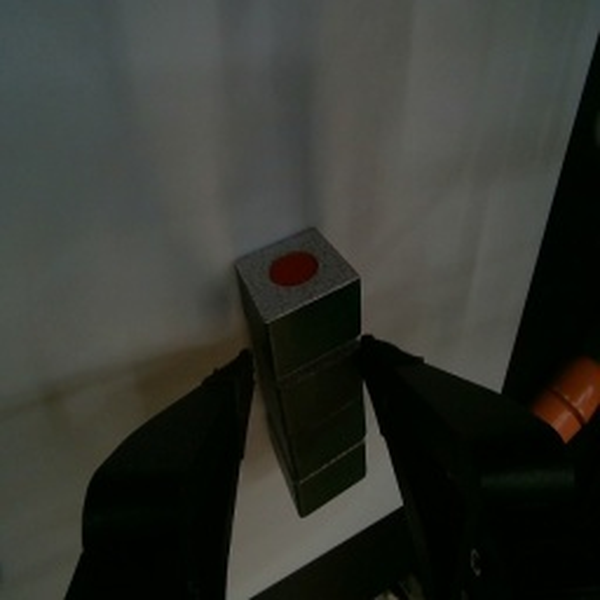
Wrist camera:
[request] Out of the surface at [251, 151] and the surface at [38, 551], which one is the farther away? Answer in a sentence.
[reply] My answer is the surface at [38, 551].
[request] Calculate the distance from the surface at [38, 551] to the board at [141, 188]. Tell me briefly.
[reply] Roughly 115 mm.
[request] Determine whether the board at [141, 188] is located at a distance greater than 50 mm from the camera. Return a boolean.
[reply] True
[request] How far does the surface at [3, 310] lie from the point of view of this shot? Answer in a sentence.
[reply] Its depth is about 100 mm.
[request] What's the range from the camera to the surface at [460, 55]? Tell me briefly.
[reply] Estimated at 119 mm.
